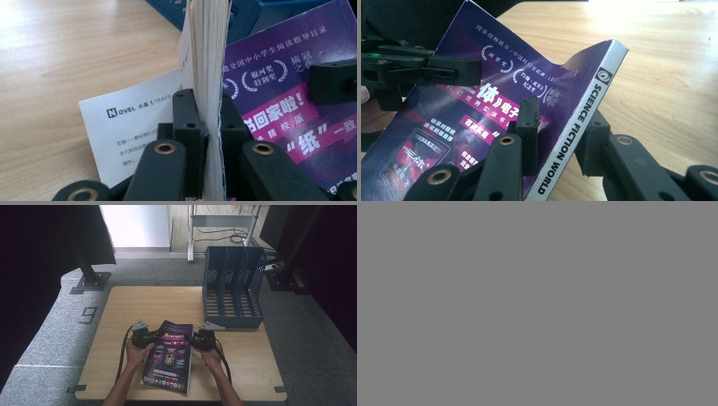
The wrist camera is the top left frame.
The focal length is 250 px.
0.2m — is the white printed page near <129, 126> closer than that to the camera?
yes
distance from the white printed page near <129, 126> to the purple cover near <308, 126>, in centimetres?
11.3cm
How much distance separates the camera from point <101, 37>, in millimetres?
293mm
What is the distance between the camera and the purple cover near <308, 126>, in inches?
6.1in
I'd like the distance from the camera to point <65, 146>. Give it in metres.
0.184m
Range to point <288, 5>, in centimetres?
29.9cm
